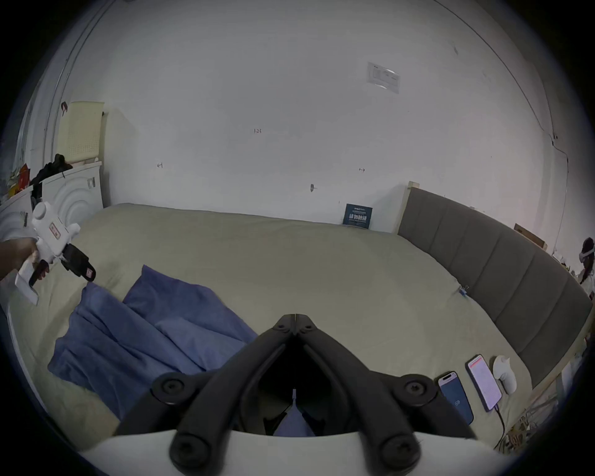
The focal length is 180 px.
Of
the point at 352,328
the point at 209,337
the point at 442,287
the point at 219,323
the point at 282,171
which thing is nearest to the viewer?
the point at 209,337

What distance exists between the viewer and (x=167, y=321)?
0.259 meters

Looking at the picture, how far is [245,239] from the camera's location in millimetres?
661

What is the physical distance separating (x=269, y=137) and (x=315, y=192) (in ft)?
1.313

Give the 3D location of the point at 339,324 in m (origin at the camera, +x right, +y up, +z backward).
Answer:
(0.091, -0.188, -0.346)

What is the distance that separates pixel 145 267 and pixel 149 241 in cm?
23.5

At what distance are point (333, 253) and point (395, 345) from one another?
39.7 centimetres

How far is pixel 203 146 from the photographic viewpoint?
819 mm

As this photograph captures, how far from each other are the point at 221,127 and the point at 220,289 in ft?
2.841

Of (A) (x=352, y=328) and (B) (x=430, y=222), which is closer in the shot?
(A) (x=352, y=328)

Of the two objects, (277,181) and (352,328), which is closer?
(352,328)

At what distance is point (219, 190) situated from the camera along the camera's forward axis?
3.056ft

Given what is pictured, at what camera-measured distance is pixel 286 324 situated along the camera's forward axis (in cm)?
9.4

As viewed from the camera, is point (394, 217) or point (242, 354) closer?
point (242, 354)

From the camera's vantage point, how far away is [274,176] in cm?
92.4

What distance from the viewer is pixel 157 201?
3.020 feet

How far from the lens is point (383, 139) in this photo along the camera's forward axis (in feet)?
2.788

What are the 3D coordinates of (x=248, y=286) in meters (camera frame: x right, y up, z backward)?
(-0.124, -0.121, -0.421)

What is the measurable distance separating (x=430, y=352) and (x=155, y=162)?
152.3 centimetres

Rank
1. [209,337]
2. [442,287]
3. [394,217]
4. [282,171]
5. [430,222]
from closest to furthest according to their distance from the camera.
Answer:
[209,337] < [442,287] < [430,222] < [282,171] < [394,217]

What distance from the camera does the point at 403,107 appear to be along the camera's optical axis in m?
0.753

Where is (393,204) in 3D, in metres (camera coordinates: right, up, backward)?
(0.618, 0.220, -1.018)

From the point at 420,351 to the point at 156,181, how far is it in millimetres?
1468
